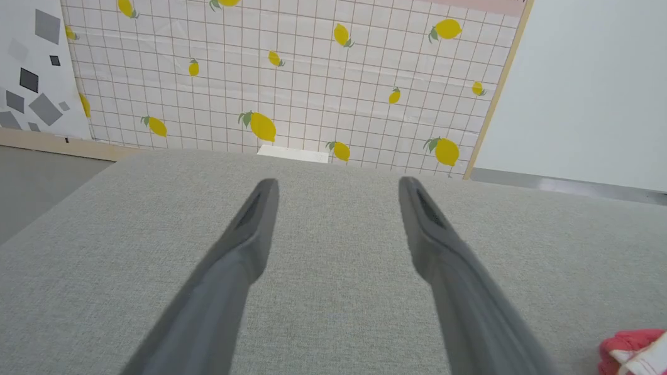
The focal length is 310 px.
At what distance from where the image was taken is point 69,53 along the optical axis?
816 mm

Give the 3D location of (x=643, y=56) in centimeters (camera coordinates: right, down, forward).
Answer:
(104.5, -44.0, 97.5)

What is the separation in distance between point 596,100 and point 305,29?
3.446 ft

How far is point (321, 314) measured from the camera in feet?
0.781

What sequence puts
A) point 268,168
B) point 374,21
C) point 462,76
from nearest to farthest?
1. point 268,168
2. point 374,21
3. point 462,76

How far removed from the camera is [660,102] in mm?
1057

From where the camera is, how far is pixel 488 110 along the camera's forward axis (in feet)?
2.944

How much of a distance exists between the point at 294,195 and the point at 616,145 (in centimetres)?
137.9

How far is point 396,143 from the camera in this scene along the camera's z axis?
959mm

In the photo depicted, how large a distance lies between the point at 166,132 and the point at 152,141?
6.2 cm

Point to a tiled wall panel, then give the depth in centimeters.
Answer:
[302, 76], 85.5 centimeters

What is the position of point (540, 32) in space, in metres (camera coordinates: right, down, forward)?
(0.661, -0.496, 0.942)

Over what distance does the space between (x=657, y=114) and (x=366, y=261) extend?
1.447 metres

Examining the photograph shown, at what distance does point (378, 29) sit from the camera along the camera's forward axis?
790 mm

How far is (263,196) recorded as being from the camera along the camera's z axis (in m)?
0.096

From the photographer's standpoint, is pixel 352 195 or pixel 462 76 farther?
pixel 462 76

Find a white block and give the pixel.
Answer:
(292, 152)

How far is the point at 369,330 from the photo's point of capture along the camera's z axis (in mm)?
232

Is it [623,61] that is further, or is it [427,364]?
[623,61]
